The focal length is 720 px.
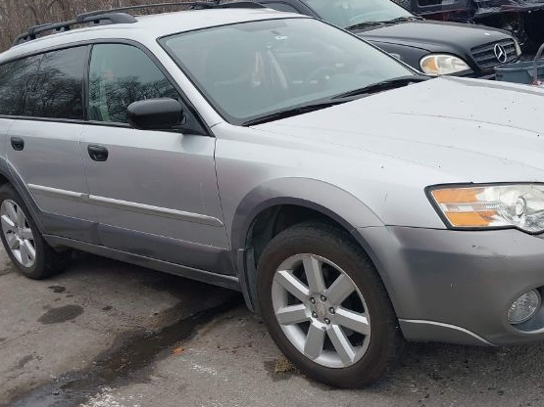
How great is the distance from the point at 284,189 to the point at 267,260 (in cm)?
36

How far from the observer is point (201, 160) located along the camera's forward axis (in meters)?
3.53

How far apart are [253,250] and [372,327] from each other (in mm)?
765

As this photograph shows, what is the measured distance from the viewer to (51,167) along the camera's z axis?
459 centimetres

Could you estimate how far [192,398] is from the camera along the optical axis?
3.35 metres

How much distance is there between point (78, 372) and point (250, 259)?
1154 millimetres

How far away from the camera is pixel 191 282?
16.0 ft

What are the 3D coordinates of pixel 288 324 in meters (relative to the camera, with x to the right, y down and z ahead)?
(0.08, 0.56, 3.31)

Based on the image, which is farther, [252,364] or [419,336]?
[252,364]

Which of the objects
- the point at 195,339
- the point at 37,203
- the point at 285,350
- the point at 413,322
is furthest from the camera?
the point at 37,203

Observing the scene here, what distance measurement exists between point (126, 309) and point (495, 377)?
2374 mm

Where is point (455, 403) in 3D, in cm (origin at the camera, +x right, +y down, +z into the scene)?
(77, 84, 301)

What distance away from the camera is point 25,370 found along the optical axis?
3.90 metres

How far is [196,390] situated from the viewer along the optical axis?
11.2ft

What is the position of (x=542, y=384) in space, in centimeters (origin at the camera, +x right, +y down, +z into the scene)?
(115, 77, 304)

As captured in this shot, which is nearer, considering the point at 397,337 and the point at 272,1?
the point at 397,337

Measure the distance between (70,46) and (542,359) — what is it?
3330 millimetres

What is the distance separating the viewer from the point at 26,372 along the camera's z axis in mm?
3878

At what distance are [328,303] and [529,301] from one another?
2.74ft

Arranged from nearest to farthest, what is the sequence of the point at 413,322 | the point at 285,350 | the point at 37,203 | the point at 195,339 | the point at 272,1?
the point at 413,322 < the point at 285,350 < the point at 195,339 < the point at 37,203 < the point at 272,1

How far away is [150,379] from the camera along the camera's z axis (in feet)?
11.9

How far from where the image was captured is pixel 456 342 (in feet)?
9.21

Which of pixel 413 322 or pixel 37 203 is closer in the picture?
pixel 413 322
